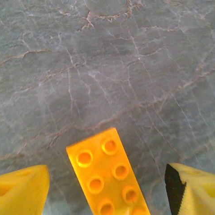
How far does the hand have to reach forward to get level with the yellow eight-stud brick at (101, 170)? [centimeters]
0.6 cm

